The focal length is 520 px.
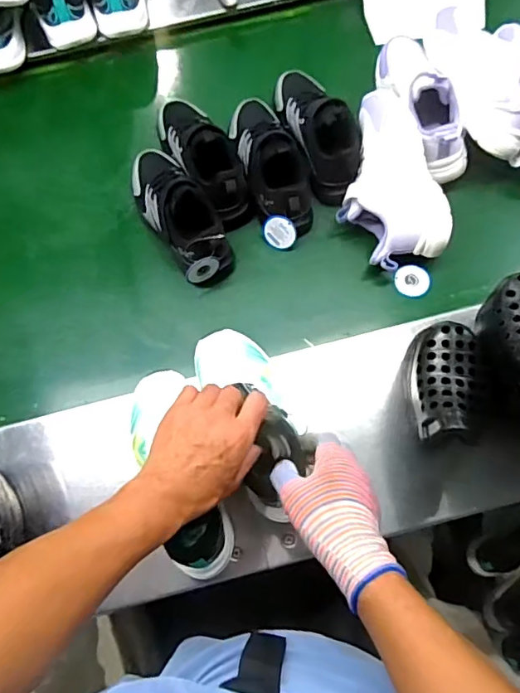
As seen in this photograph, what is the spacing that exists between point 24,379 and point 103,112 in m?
0.482

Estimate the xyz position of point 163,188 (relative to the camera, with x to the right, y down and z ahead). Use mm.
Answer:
(-127, -208, 682)

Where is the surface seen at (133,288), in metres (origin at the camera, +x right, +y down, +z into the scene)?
(-0.176, -0.081, 0.721)

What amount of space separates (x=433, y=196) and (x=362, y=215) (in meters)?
0.092

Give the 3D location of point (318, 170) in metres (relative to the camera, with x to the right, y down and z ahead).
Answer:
(0.081, -0.244, 0.724)

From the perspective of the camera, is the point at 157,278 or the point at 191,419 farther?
the point at 157,278

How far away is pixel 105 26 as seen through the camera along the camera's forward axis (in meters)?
0.795

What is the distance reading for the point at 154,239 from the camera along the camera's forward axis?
2.397 ft

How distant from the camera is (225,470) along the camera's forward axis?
454mm

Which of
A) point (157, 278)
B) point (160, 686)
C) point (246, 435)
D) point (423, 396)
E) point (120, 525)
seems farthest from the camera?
point (157, 278)

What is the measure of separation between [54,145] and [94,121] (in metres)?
0.081

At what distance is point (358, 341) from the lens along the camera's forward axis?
2.232 ft

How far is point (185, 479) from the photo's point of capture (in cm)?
43.9

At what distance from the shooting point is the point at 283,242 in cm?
72.9

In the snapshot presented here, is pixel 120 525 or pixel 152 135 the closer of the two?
pixel 120 525

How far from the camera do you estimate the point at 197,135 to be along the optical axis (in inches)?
26.25

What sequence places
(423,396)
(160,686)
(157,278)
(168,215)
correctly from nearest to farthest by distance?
(160,686), (423,396), (168,215), (157,278)

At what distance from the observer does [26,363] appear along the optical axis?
0.685m

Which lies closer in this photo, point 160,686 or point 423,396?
point 160,686

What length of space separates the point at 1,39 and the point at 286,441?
2.337 feet

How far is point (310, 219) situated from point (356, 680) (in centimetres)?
54.2

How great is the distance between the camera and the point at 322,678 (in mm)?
415

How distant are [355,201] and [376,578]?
46.7cm
